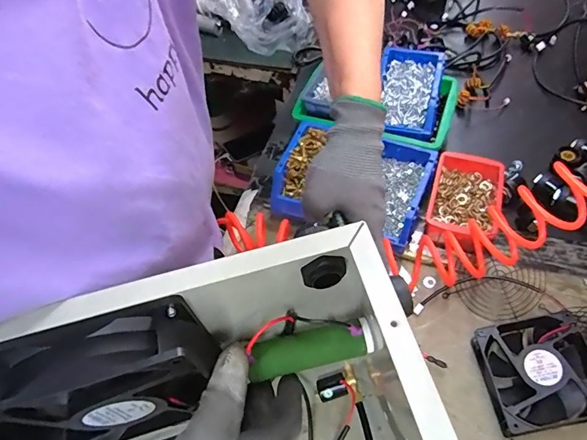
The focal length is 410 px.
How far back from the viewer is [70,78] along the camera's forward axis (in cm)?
21.3

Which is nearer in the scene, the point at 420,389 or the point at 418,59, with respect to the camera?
the point at 420,389

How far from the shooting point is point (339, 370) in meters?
0.44

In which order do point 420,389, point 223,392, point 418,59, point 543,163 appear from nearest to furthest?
point 420,389, point 223,392, point 543,163, point 418,59

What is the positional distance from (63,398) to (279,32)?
0.73 meters

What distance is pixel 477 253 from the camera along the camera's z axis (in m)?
0.51

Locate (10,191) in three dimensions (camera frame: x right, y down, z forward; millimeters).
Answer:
(-119, -11, 196)

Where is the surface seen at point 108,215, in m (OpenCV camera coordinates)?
(-0.097, -0.001, 0.236)

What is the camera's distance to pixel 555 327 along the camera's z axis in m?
0.46

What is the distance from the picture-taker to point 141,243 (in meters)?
0.27

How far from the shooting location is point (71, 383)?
227 mm

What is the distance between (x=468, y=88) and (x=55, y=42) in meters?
0.74

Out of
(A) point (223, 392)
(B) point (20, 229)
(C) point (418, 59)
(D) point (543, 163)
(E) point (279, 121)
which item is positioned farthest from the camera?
(E) point (279, 121)

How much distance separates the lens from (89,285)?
9.51 inches

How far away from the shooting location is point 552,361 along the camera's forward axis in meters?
0.43

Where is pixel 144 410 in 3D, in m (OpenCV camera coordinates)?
(-0.095, 0.124, 0.275)

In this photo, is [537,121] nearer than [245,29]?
Yes

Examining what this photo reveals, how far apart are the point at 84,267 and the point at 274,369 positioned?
0.486ft

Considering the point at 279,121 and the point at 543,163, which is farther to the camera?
the point at 279,121

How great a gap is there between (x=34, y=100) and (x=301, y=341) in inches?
8.50

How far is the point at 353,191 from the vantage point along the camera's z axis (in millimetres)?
320

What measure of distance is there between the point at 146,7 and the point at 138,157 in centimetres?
8.0

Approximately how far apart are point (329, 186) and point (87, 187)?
16.5cm
